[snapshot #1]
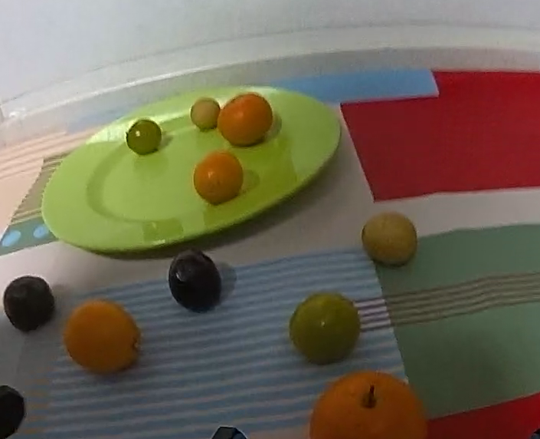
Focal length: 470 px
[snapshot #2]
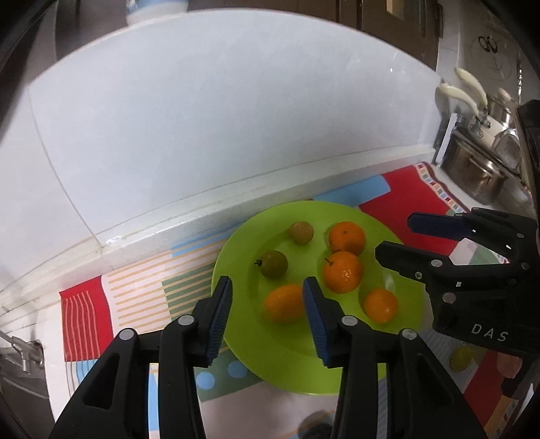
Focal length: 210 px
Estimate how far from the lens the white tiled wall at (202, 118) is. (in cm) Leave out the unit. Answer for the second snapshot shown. 15.8
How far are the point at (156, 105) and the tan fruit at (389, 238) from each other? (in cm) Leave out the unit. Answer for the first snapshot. 27.2
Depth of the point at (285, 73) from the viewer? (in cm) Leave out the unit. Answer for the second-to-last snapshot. 41.5
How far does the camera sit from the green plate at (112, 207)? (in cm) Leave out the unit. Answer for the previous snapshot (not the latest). 31.0
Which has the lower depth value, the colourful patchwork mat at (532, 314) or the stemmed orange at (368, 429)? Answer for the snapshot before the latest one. stemmed orange
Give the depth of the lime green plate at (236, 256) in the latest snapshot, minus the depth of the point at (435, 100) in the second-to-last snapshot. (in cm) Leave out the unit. -17.5
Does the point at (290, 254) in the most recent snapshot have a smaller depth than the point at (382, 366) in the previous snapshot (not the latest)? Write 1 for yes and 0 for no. 0
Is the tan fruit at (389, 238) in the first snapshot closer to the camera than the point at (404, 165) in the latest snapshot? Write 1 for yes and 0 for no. 1
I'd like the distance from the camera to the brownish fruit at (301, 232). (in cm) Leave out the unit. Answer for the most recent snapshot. 22.1
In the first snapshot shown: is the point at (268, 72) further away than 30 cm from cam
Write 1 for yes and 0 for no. 1
